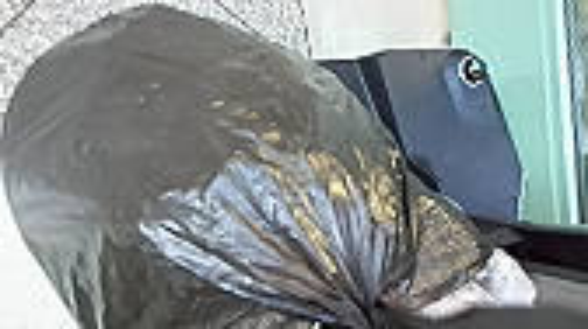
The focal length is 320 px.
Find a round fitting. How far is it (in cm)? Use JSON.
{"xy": [474, 71], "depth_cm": 58.8}
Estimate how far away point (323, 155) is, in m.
0.14
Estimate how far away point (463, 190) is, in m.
0.54
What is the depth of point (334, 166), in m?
0.13
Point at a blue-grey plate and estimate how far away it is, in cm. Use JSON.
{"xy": [449, 145], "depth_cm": 55.1}
